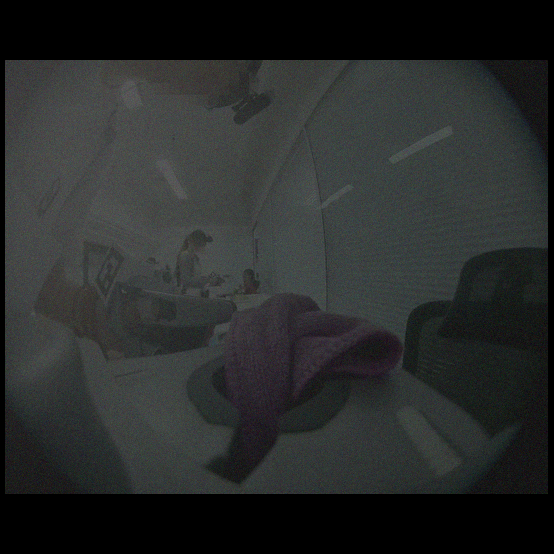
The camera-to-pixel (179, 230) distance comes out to 11.5 feet.
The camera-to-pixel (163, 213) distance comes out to 10.8 feet.
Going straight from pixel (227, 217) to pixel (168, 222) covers 6.8 feet.
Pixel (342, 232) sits 2.2 feet from the camera.
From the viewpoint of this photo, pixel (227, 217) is 12.7 feet away.
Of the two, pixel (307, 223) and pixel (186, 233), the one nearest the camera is pixel (307, 223).
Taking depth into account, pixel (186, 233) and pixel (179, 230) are 0.9 feet apart.
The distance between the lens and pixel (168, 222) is 11.1 feet.
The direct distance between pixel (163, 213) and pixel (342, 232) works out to 17.2 feet.
